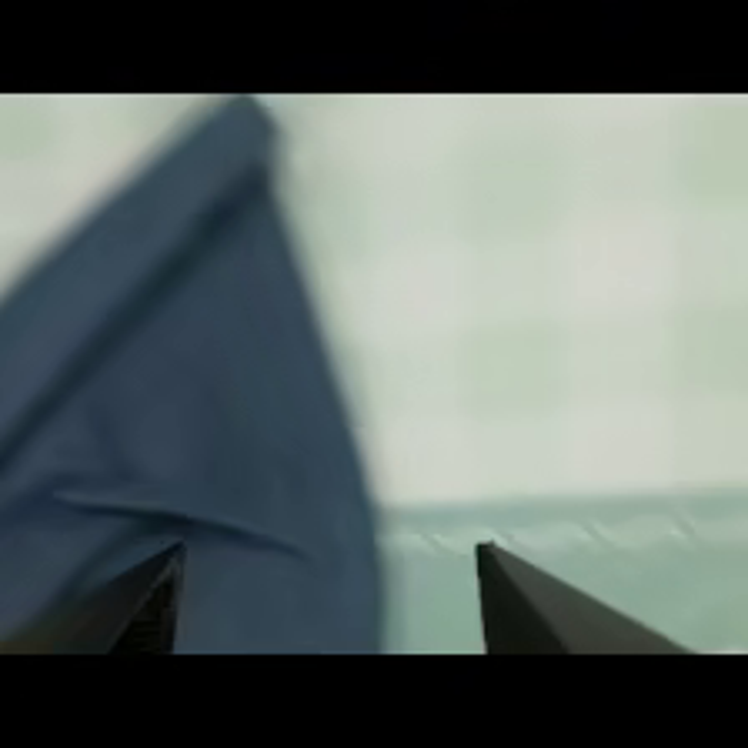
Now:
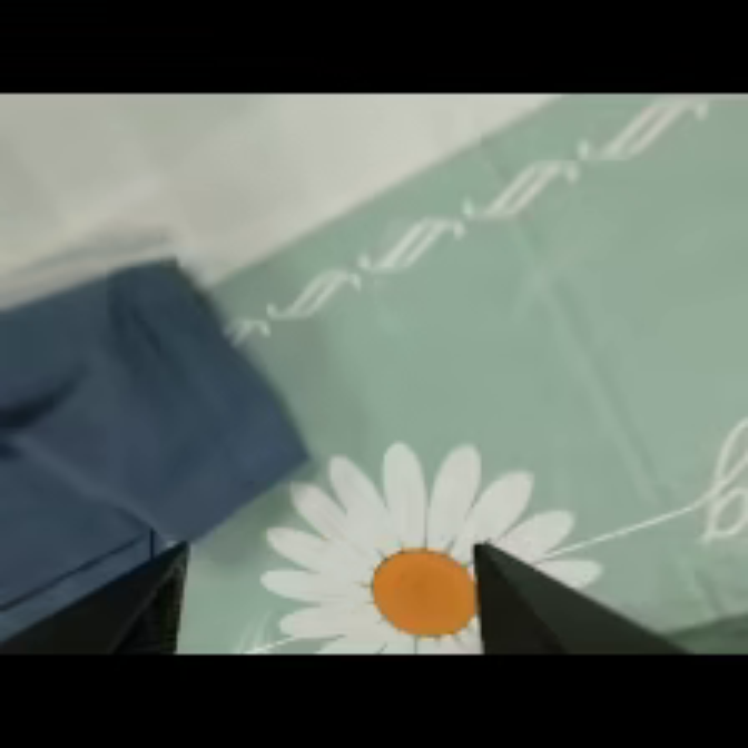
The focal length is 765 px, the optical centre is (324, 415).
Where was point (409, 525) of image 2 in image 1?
out of view
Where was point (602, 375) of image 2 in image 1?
out of view
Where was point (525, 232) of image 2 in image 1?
out of view
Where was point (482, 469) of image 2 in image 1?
out of view
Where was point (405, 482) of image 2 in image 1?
out of view
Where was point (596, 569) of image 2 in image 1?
out of view
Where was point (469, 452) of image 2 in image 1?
out of view
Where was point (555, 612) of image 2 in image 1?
on the gripper
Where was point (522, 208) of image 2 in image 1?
out of view
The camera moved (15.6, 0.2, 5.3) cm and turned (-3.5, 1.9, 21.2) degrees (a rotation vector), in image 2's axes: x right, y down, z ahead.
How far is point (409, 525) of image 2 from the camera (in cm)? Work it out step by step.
In image 1: out of view, so can't triangulate
Estimated depth ≈ 28.7 cm
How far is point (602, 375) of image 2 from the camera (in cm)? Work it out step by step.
In image 1: out of view, so can't triangulate
Estimated depth ≈ 25.1 cm
